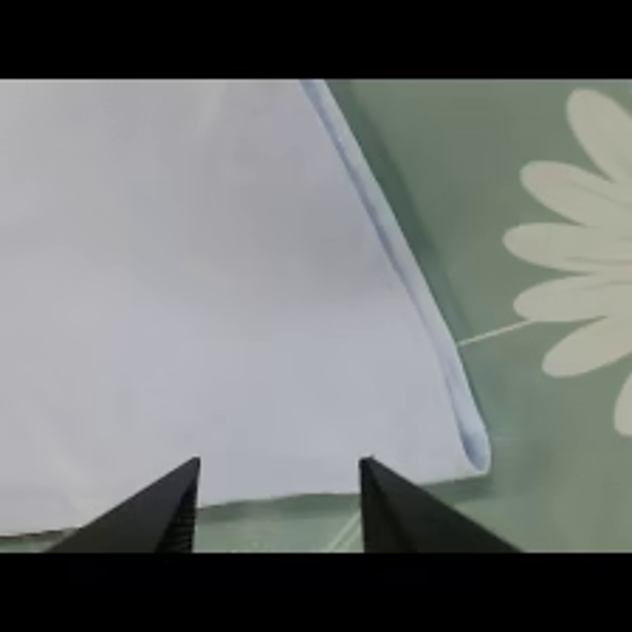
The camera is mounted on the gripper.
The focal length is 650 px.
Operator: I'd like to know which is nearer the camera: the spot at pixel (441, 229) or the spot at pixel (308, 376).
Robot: The spot at pixel (441, 229).
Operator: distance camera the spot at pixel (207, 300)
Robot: 0.281 meters.
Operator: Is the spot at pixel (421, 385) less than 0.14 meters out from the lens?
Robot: No.
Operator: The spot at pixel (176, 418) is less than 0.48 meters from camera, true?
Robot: Yes.
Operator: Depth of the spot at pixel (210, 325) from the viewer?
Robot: 0.286 meters.
